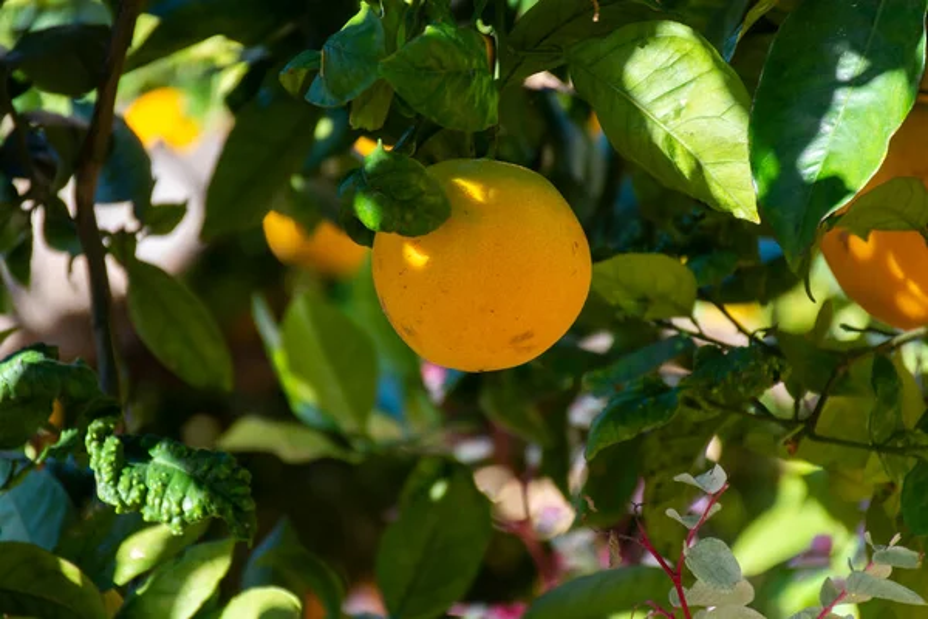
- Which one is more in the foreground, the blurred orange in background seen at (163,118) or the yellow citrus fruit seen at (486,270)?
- the yellow citrus fruit
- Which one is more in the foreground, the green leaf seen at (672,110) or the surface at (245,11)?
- the green leaf seen at (672,110)
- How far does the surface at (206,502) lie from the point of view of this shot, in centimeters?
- Maybe 68.3 cm.
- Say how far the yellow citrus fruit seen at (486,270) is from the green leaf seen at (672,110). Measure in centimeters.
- Straight line: 8.6 cm.
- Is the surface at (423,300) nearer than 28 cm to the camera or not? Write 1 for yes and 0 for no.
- 0
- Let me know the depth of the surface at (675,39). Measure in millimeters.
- Somewhere near 675 mm.
